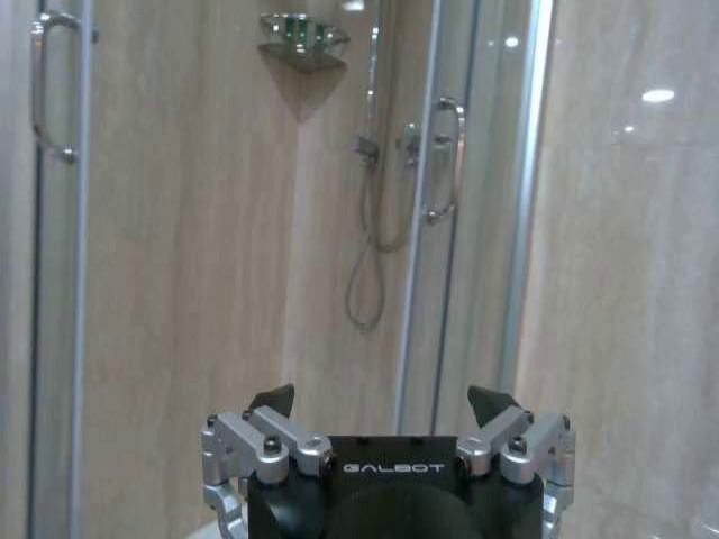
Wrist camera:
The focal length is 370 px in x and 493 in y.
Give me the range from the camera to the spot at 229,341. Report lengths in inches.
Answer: 51.2 inches.
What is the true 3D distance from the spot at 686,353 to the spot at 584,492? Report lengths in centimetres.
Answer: 31.3 centimetres.
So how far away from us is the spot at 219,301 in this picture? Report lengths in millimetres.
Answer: 1252 millimetres.
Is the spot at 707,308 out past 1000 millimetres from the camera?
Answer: No.
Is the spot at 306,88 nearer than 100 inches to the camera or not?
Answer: Yes.
